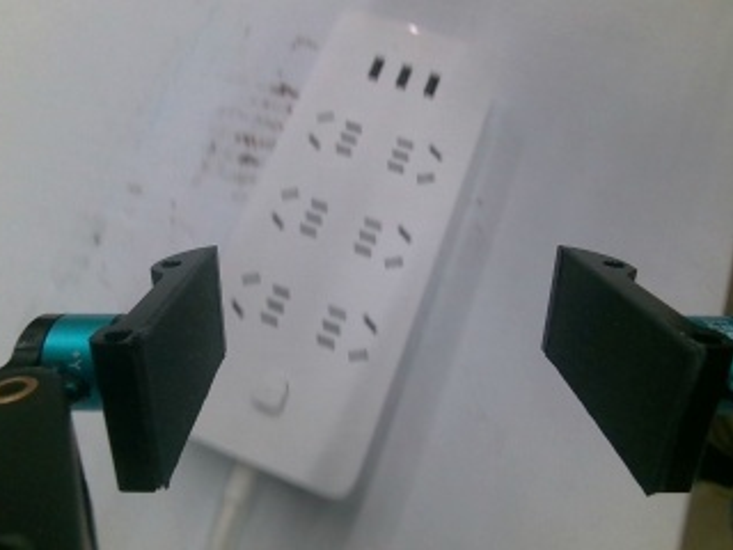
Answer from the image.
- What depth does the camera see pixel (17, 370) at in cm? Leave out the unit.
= 6.9
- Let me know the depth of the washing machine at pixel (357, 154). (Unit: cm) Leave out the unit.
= no washing machine in this image
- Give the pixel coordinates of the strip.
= (349, 264)
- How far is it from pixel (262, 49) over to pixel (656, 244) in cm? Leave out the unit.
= 22.9
